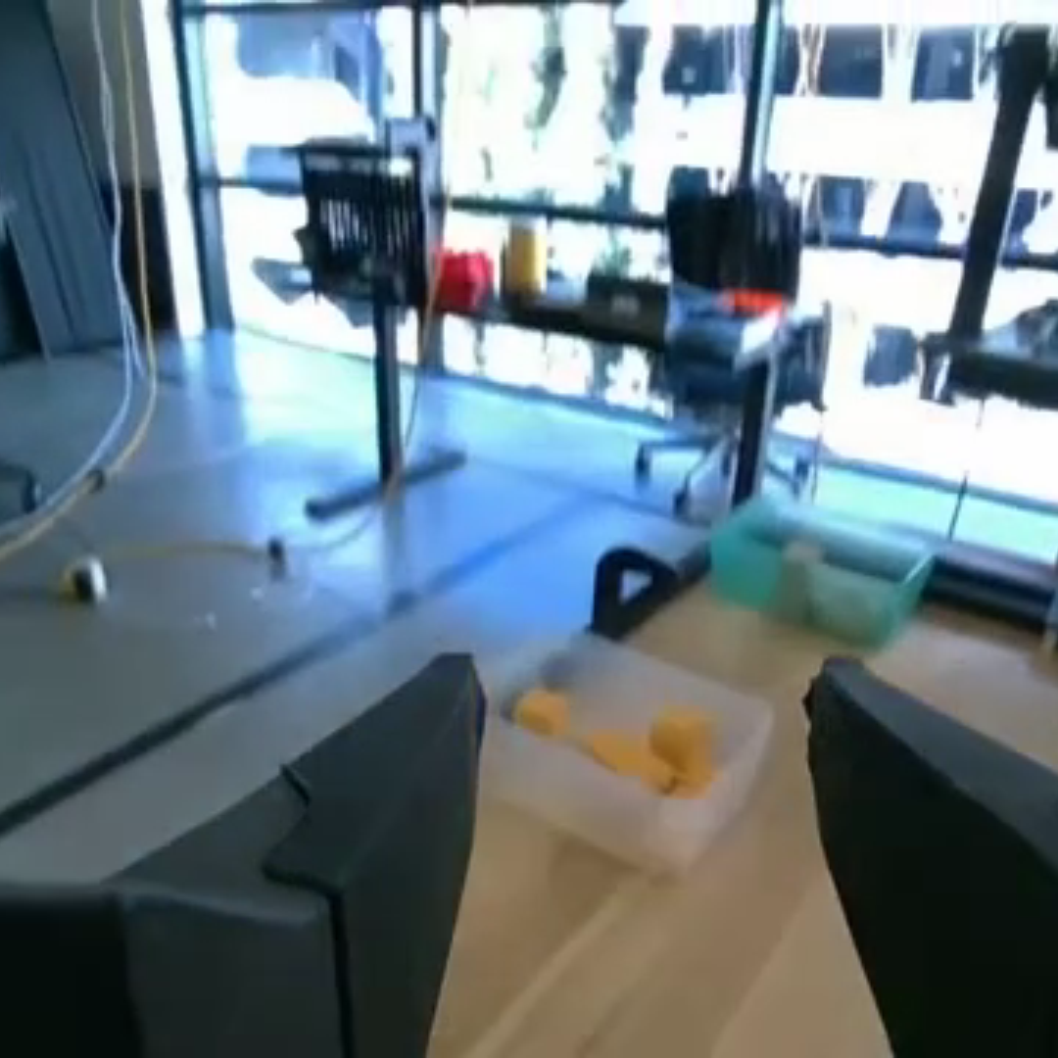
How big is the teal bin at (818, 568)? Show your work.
Actual size ≈ 19.0 cm
Edge pixels: (716, 534), (917, 601)
Size in the image = √((917 - 716)² + (601 - 534)²) = 212 px
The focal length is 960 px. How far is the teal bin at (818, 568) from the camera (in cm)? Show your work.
Depth = focal length · actual size / size in the image = 960 · 19.0 / 212 = 86.0 cm
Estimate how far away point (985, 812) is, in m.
0.07
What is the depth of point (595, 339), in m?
2.43
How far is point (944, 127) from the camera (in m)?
3.09
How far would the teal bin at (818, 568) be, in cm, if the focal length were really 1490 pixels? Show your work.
Depth = focal length · actual size / size in the image = 1490 · 19.0 / 212 = 133.5 cm
